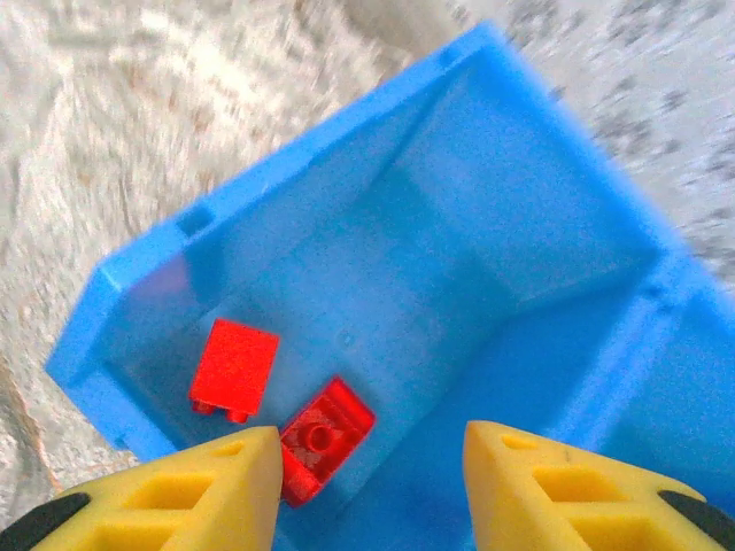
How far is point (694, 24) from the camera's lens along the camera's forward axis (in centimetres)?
27.9

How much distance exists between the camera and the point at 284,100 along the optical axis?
297 millimetres

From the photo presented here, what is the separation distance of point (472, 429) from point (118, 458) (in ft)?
0.640

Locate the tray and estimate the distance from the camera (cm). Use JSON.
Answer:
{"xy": [551, 173], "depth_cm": 23.1}

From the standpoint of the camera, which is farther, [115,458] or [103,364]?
[115,458]

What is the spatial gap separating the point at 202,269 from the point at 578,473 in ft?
0.481

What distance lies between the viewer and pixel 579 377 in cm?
18.0

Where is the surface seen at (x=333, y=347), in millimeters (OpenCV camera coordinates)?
(-20, 41, 258)

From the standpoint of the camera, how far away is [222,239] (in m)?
0.164

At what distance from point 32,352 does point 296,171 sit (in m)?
0.161

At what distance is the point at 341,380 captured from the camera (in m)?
0.241

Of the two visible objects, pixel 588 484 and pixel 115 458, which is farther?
pixel 115 458

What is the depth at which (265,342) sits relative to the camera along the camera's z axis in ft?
0.707

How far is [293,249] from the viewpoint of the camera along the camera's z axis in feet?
0.875

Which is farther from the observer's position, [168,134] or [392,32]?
[392,32]

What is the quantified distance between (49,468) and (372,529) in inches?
5.84

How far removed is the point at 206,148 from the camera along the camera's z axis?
270 millimetres

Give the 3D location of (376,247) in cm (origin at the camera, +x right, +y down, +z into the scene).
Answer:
(0.4, -1.8, 28.5)
